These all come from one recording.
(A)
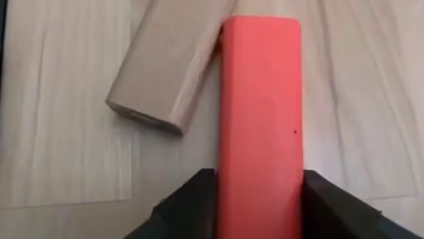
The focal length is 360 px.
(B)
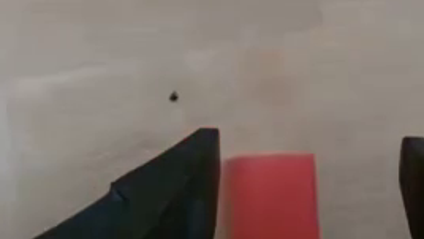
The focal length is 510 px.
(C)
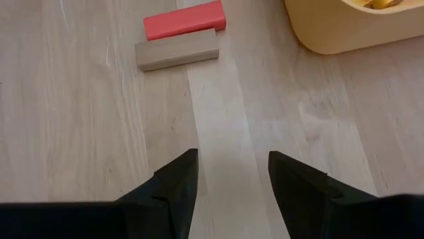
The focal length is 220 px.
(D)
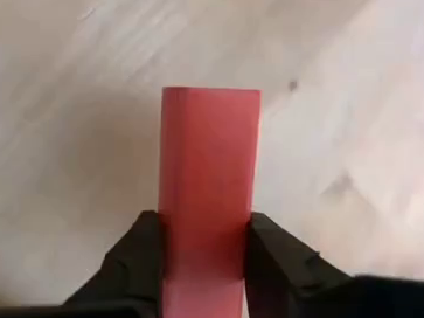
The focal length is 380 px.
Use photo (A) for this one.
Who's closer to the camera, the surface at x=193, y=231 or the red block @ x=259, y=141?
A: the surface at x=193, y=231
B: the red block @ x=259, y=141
A
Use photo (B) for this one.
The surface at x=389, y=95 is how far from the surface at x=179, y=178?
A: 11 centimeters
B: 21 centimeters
A
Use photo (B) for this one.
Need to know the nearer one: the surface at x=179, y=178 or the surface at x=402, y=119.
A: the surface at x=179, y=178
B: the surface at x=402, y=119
A
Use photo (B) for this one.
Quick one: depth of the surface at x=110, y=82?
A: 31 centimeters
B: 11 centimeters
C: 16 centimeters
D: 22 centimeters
C
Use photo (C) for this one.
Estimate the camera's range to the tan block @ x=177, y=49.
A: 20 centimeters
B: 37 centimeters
A
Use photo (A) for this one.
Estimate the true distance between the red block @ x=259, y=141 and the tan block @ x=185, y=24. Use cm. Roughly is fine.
4 centimeters.
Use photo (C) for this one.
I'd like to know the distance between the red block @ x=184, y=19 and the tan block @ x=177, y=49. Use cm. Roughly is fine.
3 centimeters.
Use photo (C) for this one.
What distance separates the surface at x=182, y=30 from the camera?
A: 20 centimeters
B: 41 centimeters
A
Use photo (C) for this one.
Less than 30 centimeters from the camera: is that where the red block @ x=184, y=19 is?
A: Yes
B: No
A
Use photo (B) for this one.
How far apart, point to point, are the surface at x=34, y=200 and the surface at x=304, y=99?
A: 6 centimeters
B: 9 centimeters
B
